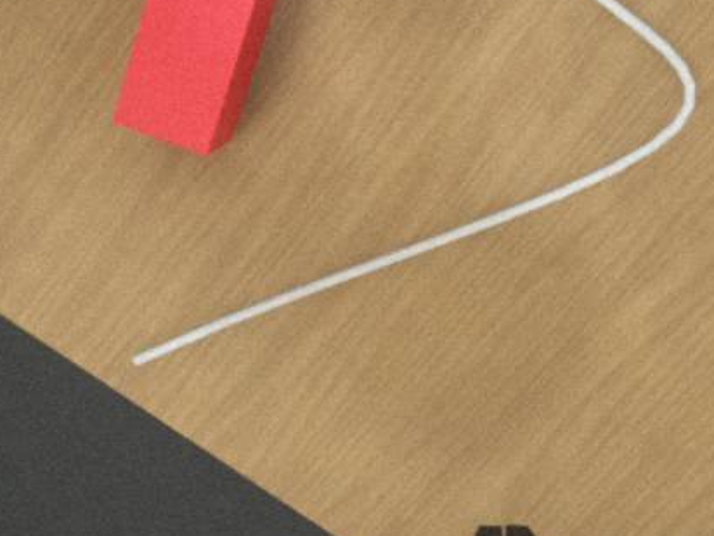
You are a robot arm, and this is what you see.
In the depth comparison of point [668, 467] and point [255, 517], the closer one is point [668, 467].
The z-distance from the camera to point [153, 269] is 13.8 inches.
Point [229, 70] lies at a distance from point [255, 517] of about 51.9 inches.
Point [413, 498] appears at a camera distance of 14.9 inches.
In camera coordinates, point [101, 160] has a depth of 13.3 inches.
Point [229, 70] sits 11.1 inches from the camera.
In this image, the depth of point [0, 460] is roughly 58.2 inches.
